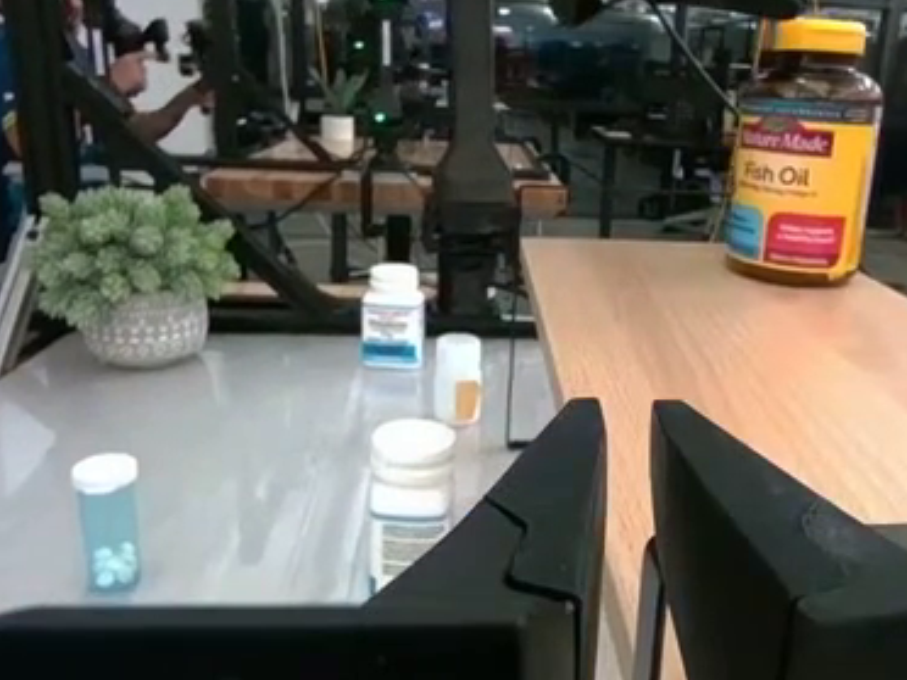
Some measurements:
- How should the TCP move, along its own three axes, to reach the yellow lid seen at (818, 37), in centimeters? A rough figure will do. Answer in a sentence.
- The hand-frame displacement from the fingertips to the yellow lid seen at (818, 37) is 12 cm to the right, 4 cm up and 35 cm forward.
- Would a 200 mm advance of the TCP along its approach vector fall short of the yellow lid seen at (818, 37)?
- yes
